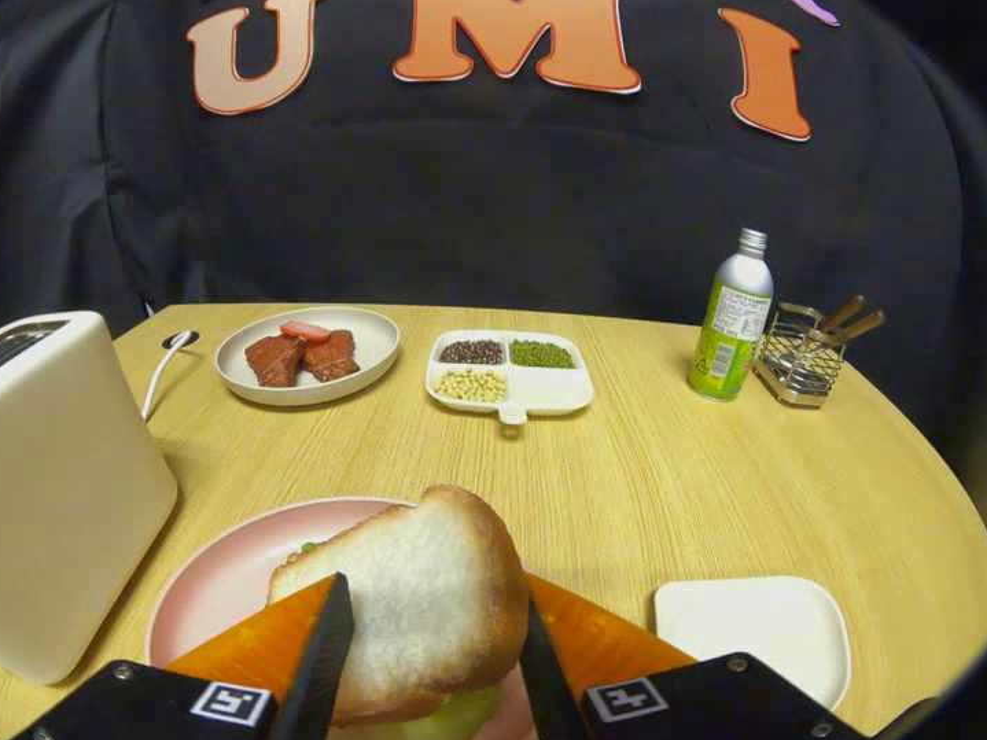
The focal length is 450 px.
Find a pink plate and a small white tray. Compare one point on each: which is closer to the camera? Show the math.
Pink plate: pixel (214, 592), depth ≈ 21.5 cm
Small white tray: pixel (544, 390), depth ≈ 43.2 cm
Depths: 21.5 < 43.2
Closer to the camera: pink plate
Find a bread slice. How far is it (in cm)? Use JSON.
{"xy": [427, 562], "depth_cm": 12.8}
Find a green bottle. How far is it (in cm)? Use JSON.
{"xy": [739, 304], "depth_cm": 36.0}
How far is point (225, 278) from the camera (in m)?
0.882
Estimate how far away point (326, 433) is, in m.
0.388
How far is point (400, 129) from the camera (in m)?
0.603
